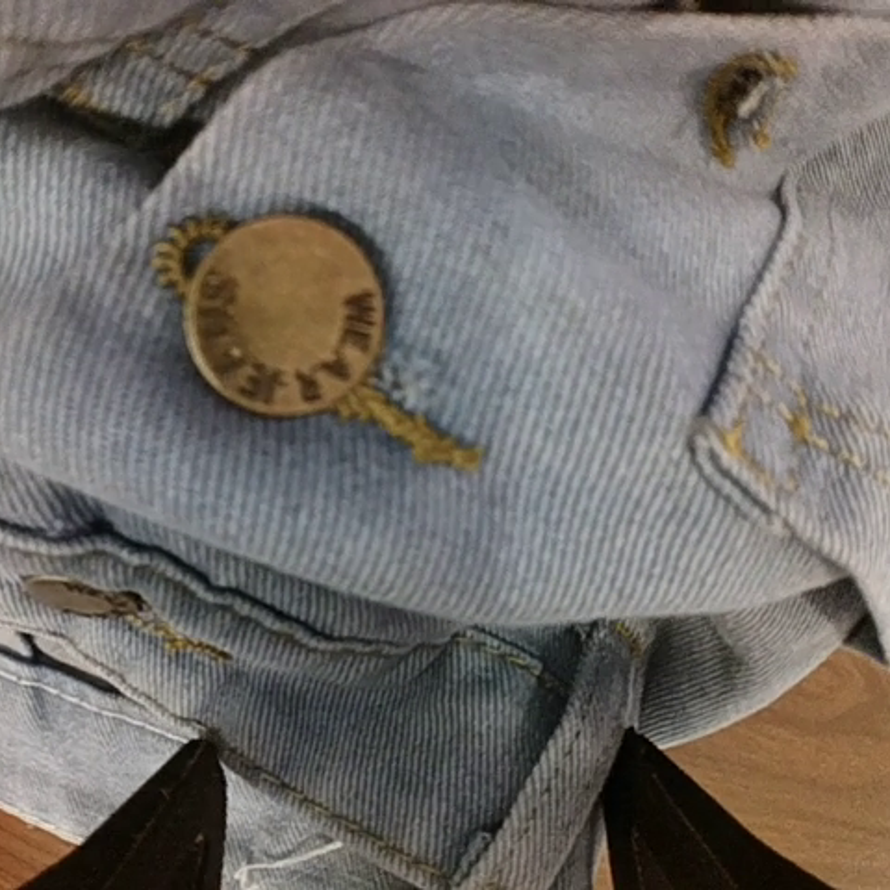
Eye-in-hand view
You point straight at the denim at (712, 371) after moving 1.2 inches to the right and 2.7 inches up.
The left/right displacement of the metal button at (282, 316) relative to the tool tip is 0.5 inches to the left.
Going by the hand-eye camera, the hand must shift toward the metal button at (282, 316) up.
